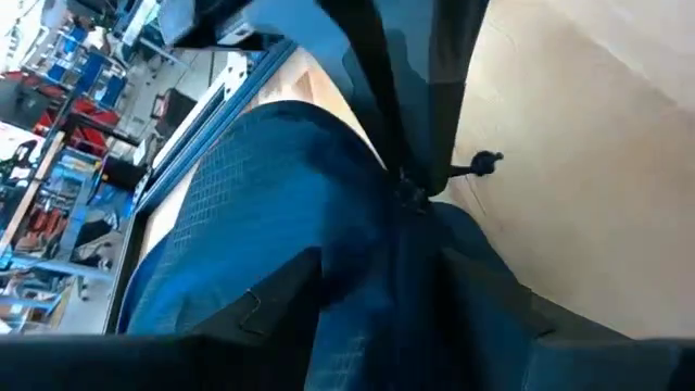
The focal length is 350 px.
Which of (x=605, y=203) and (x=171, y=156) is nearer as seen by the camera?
(x=605, y=203)

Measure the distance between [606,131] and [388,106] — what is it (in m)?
0.107

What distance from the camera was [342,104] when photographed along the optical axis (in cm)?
30.5

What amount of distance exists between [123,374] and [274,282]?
0.135 ft

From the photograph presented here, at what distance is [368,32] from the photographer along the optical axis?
105mm

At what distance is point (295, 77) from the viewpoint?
39.4 centimetres

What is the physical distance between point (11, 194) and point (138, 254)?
12.083 ft

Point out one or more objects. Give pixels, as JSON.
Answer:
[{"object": "backpack", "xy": [261, 206]}]

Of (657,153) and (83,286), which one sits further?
(83,286)

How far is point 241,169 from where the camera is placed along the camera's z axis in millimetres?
156

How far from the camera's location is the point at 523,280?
151 mm

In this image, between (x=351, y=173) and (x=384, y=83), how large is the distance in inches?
1.23

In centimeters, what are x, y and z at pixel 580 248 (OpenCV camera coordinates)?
(9.3, 2.0, 14.1)

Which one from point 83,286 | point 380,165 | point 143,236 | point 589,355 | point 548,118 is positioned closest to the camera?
point 589,355

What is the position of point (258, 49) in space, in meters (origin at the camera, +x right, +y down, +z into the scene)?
(-0.049, -0.079, 0.186)

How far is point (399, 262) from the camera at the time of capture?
103 millimetres

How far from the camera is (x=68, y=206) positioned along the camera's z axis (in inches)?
129.29

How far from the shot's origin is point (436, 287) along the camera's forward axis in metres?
0.100
